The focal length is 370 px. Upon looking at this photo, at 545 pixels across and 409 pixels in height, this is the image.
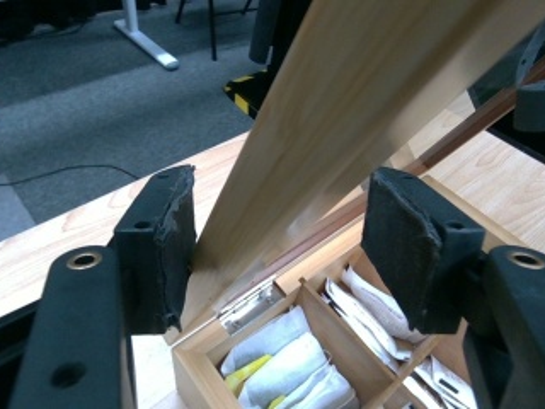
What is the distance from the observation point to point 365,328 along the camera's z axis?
0.230 m

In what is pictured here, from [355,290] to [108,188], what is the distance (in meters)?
1.114

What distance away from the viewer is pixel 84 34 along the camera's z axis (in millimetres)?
1803

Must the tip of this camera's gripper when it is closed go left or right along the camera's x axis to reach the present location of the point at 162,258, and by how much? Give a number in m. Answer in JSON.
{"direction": "left", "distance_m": 0.028}

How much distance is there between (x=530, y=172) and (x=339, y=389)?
38.5 centimetres

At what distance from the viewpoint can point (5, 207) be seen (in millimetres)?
1073

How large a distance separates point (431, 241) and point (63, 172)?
1340 millimetres

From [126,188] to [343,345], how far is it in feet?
0.772

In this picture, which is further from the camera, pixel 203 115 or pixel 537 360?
pixel 203 115

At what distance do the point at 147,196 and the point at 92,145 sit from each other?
1.375 metres

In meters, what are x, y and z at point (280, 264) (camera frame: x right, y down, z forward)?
(0.004, 0.035, 0.214)

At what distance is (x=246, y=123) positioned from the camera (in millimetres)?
1525

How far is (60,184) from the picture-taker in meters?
1.162

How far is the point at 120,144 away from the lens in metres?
1.333

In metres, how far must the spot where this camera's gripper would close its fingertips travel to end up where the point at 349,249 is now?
0.132

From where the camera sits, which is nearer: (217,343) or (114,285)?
(114,285)

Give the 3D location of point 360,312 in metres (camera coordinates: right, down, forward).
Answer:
(0.055, 0.069, 0.237)

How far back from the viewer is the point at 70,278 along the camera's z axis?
64 mm

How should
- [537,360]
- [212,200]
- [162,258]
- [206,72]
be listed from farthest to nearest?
[206,72] > [212,200] > [162,258] > [537,360]

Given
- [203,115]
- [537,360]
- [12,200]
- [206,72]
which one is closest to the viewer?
[537,360]

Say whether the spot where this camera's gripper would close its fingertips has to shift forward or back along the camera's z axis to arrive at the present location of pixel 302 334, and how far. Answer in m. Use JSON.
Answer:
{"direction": "forward", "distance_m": 0.102}

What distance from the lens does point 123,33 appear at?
1842mm

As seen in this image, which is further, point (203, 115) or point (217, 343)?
point (203, 115)

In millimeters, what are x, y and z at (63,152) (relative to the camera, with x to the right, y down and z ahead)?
(-731, -182, 1257)

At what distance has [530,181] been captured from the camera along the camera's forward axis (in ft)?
1.414

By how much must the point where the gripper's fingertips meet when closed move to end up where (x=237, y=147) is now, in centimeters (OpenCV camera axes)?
(-4.2, -6.3, 28.4)

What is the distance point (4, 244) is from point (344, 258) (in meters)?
0.258
